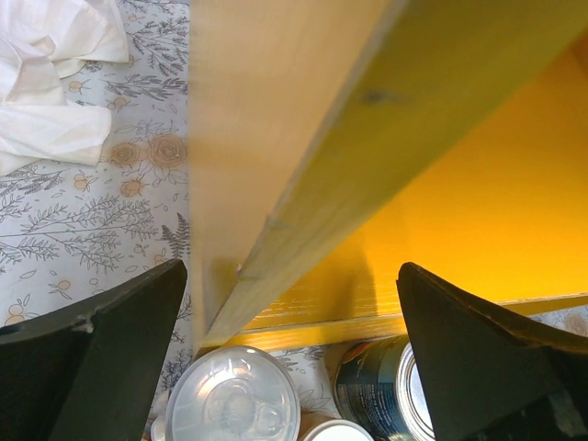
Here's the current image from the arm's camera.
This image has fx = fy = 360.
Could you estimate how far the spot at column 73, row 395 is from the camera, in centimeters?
7.8 cm
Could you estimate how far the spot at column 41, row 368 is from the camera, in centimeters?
6.8 cm
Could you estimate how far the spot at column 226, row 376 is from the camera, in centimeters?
18.1 cm
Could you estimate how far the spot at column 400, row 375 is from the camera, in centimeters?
24.0 cm
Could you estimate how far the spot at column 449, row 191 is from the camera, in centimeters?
20.5 cm
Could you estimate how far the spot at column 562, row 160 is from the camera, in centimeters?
25.0 cm
